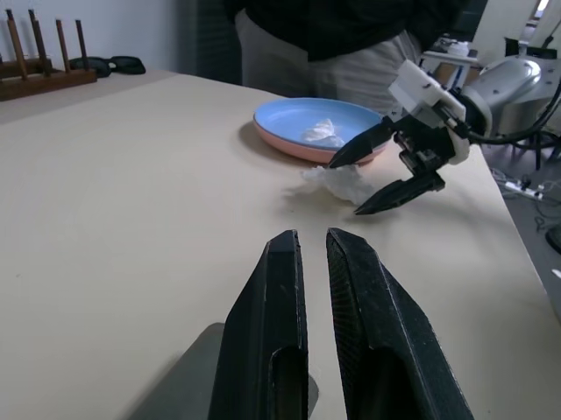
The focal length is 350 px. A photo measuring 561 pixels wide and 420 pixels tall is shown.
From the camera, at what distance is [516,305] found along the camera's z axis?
261 mm

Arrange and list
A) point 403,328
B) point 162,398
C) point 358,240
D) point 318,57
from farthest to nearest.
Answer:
point 318,57 > point 162,398 > point 358,240 > point 403,328

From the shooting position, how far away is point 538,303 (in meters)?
0.267

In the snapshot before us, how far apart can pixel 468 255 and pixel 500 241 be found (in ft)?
0.172

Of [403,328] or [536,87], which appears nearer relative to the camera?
[403,328]

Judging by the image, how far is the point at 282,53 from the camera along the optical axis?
0.807m

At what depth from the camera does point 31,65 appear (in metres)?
0.602

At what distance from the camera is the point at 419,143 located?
12.62 inches

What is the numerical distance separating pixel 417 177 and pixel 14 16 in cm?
71.1

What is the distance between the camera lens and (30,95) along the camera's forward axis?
533 mm

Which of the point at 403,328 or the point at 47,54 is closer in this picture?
the point at 403,328

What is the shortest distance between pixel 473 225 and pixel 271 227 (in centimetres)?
21.1

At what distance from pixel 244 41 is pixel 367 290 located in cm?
89.0

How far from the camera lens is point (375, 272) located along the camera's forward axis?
73 mm

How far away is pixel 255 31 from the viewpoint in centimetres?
80.9

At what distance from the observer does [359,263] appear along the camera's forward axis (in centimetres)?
7.5

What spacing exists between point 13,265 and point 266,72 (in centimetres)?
73.9

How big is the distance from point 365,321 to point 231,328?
25mm

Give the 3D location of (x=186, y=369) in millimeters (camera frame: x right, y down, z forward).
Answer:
(-50, 83, 178)

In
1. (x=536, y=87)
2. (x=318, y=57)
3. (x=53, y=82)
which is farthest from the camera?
(x=318, y=57)

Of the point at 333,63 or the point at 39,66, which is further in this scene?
the point at 333,63

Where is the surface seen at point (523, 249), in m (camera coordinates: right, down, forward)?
(0.230, 0.037, 0.329)

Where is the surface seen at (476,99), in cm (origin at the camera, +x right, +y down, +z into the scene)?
(17.7, -10.3, 31.6)
